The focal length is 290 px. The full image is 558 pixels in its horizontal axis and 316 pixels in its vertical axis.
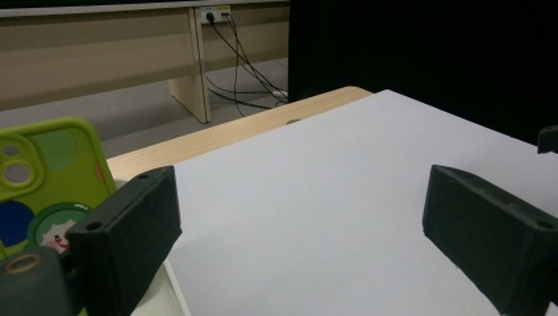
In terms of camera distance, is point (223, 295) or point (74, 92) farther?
point (74, 92)

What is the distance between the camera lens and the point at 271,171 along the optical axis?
1.267ft

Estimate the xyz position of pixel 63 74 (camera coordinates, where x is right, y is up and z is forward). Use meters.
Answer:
(-0.987, 0.388, 1.300)

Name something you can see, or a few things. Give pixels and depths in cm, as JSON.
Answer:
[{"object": "phone", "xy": [40, 178], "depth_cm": 18.1}]

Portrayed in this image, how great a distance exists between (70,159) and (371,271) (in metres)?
0.26

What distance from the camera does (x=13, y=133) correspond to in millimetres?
170

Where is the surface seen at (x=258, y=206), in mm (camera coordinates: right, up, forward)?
(-23, -55, 333)

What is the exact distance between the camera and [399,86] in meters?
1.23

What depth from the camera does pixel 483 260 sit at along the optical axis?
74 millimetres

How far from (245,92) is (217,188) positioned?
1.94 metres

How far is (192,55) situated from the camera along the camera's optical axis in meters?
1.58

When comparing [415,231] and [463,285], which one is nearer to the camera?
[463,285]

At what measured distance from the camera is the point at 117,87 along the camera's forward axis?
57.64 inches

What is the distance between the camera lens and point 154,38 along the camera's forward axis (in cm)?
143.4

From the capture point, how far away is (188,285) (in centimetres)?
25.0

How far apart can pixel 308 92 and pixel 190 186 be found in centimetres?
131.5

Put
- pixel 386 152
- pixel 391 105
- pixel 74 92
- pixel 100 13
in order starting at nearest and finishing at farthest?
pixel 386 152 < pixel 391 105 < pixel 100 13 < pixel 74 92

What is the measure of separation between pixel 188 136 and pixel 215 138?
0.05 meters
